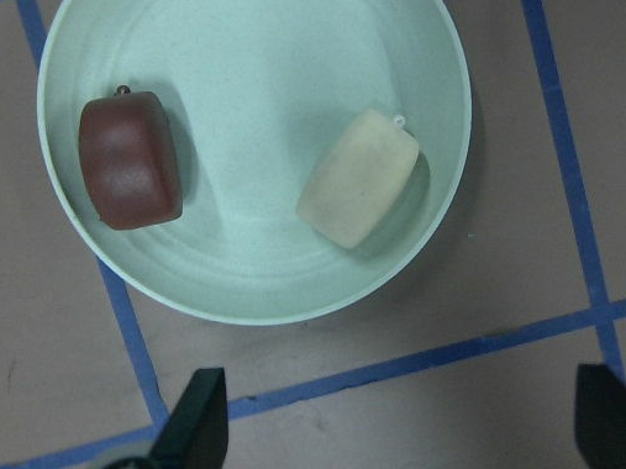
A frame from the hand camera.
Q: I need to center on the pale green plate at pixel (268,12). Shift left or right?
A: left
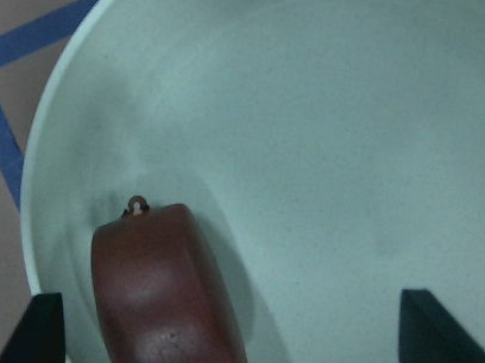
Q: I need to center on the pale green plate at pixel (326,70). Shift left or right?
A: right
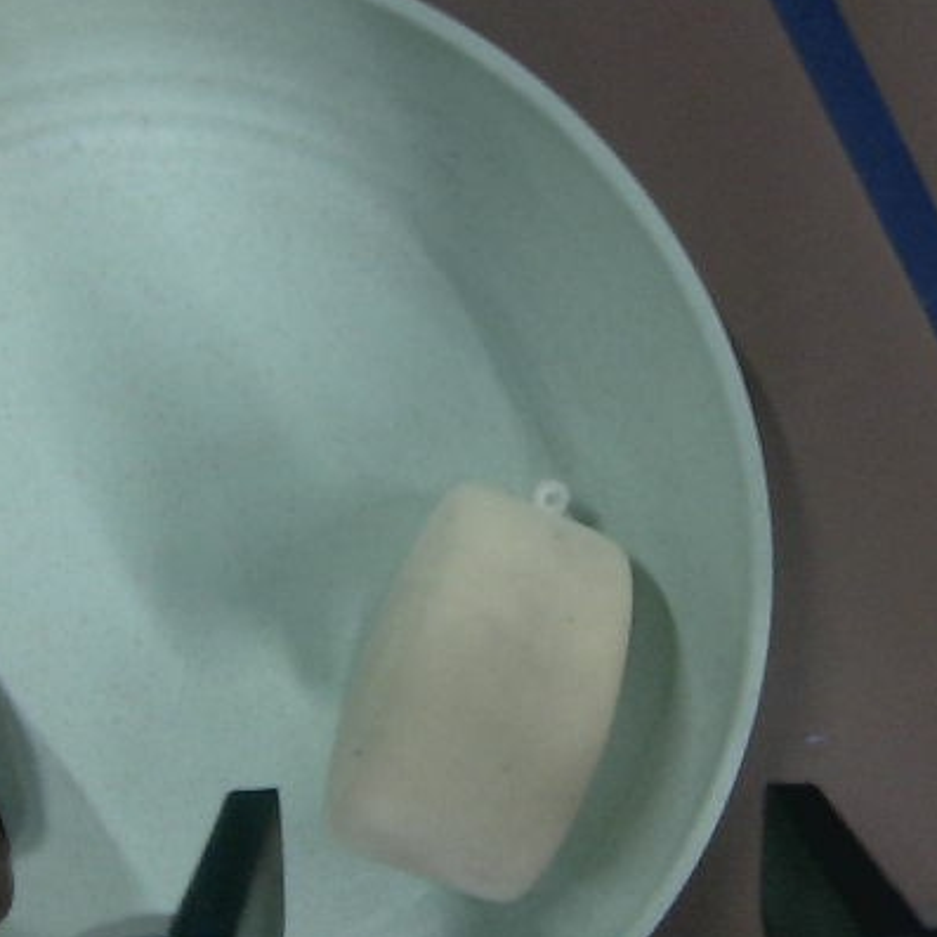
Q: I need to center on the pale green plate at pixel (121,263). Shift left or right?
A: left
